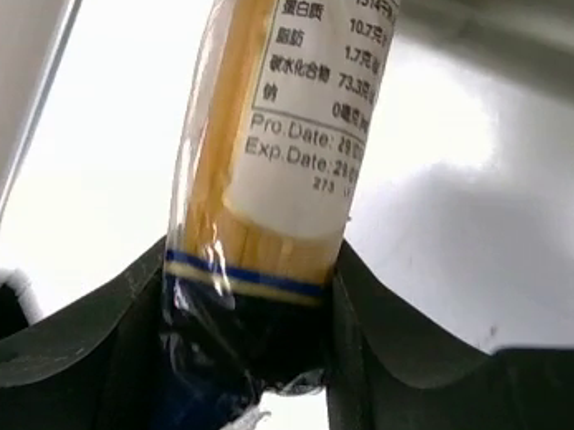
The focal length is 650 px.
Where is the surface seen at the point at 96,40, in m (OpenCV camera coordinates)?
(-0.122, -0.112, 0.406)

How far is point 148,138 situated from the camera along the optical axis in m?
0.376

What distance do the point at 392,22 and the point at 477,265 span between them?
6.80 inches

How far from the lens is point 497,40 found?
262 mm

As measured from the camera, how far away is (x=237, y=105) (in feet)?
0.361

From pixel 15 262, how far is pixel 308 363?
1.330 feet

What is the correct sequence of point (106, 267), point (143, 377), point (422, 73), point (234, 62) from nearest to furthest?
point (143, 377) → point (234, 62) → point (422, 73) → point (106, 267)

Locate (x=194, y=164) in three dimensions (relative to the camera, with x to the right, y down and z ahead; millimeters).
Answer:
(-16, -9, 113)

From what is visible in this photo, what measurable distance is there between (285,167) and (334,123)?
0.039ft

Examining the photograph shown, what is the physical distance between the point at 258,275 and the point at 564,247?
0.184 metres

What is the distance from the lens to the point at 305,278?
109 millimetres

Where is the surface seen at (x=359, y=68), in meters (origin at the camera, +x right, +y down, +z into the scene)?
(0.013, -0.026, 0.113)

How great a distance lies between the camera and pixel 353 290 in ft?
0.340

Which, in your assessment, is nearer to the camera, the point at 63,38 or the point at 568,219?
the point at 568,219

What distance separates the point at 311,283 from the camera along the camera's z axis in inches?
4.34

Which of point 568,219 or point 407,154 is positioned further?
point 407,154

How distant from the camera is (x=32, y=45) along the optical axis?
463mm

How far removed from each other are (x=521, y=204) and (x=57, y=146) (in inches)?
11.61

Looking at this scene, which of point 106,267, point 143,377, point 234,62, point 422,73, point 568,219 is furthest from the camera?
point 106,267

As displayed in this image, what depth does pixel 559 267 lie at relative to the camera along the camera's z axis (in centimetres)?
25.4

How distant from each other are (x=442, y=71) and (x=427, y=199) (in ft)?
0.185

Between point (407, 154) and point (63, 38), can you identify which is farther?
point (63, 38)

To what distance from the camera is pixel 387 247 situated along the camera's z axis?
0.959ft
